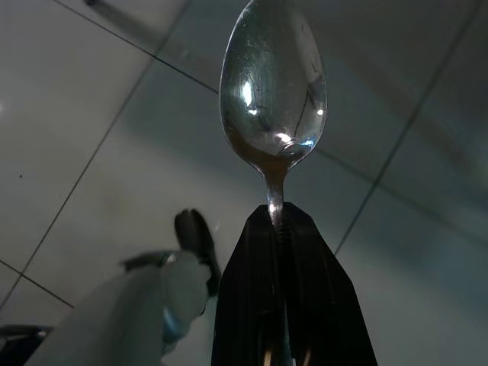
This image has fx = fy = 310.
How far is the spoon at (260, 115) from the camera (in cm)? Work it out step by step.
True size: about 4.1 cm
Opposite edges: (220, 115), (325, 115)
Apparent size = 325 - 220 = 105 px
Depth = focal length * true size / apparent size = 310 * 4.1 / 105 = 12.1 cm
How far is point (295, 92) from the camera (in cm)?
11.5
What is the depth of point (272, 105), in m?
0.116
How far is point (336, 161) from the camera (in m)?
0.680
